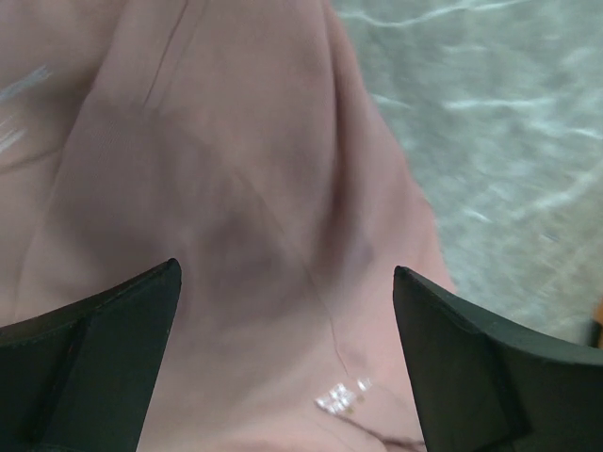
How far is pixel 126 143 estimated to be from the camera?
13.1cm

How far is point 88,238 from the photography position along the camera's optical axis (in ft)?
0.469

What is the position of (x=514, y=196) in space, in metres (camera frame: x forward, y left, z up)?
(0.254, -0.149, 0.022)

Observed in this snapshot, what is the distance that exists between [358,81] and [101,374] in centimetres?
13.7

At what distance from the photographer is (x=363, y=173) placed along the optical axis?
0.569 ft

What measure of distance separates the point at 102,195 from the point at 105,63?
47 mm

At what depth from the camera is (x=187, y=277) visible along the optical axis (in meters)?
0.168

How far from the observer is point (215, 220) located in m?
0.160

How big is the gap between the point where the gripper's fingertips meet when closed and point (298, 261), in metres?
0.040

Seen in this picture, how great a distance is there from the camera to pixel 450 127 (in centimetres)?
19.3

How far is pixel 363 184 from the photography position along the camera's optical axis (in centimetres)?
17.6

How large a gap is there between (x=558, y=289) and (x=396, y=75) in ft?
1.142

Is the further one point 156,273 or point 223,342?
point 223,342

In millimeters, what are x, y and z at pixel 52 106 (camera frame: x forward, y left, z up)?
(115, 78, 38)

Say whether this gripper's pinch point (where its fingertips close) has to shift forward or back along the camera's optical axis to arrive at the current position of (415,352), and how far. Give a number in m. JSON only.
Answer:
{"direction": "back", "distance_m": 0.030}

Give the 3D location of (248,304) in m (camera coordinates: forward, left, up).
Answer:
(0.190, 0.027, -0.039)

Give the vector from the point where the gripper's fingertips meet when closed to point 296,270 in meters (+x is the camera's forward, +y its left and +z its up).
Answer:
(0.042, -0.004, -0.004)

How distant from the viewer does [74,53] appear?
4.35 inches

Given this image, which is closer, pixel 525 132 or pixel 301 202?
pixel 301 202

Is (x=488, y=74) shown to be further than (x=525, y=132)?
No

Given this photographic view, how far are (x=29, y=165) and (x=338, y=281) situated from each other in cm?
14.7

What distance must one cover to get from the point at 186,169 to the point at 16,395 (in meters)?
0.095

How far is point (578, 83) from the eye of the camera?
0.217 metres

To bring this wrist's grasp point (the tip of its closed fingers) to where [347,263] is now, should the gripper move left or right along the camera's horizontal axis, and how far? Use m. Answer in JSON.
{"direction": "right", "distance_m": 0.031}

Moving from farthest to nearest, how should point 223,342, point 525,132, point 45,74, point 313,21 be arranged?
1. point 525,132
2. point 223,342
3. point 313,21
4. point 45,74

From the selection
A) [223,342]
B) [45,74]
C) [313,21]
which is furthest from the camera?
[223,342]

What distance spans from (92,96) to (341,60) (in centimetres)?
9.1
